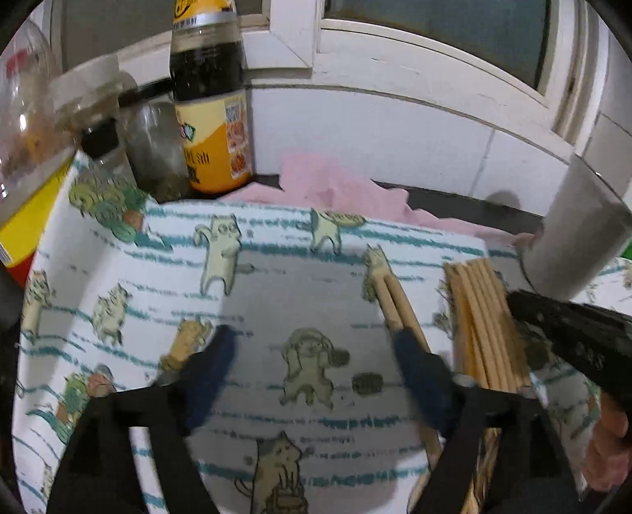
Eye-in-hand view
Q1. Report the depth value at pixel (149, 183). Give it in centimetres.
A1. Around 20.3 centimetres.

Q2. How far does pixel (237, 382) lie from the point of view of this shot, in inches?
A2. Around 4.5 inches.

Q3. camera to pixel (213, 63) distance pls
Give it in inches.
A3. Around 5.2 inches.

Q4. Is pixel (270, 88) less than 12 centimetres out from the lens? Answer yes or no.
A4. No.

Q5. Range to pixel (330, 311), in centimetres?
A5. Around 14.2 centimetres.

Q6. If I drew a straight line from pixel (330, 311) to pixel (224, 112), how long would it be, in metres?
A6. Around 0.165 metres.

